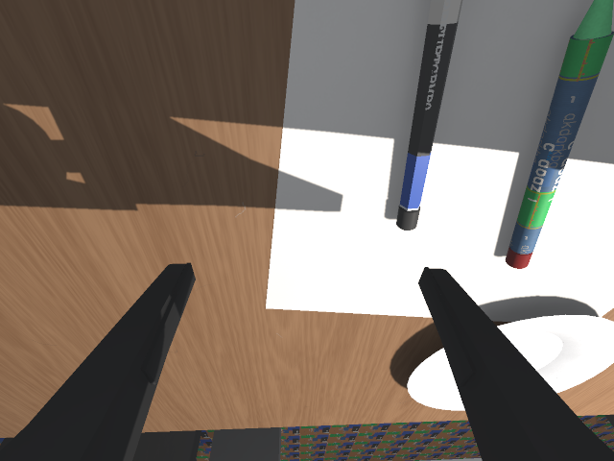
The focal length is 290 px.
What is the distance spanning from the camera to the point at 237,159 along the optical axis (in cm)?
12.3

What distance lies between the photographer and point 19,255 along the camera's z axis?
0.153 metres

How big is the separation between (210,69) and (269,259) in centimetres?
9.5

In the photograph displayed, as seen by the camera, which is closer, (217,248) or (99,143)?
(99,143)

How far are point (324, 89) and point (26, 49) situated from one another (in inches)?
3.91

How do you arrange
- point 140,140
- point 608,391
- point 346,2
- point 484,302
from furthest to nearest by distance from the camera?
point 608,391
point 484,302
point 140,140
point 346,2

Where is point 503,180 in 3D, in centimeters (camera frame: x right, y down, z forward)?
(9.1, -2.3, 13.4)

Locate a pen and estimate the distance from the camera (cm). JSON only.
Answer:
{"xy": [561, 126], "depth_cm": 10.9}

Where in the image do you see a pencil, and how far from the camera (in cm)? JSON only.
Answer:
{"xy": [427, 106], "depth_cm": 10.3}

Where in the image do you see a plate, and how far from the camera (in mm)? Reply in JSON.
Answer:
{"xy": [547, 350], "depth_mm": 233}

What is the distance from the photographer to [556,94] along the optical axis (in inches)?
4.16

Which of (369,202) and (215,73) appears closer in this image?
(215,73)

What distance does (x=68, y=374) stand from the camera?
236mm

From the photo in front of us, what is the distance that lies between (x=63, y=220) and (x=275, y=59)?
125 mm

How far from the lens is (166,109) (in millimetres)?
109

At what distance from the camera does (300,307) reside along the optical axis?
19.1 centimetres

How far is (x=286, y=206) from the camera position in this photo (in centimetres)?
13.9

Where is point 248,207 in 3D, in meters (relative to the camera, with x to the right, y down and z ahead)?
(-0.028, -0.011, 0.139)

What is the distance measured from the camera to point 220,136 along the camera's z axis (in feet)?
0.381

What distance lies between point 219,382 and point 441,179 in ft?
0.802
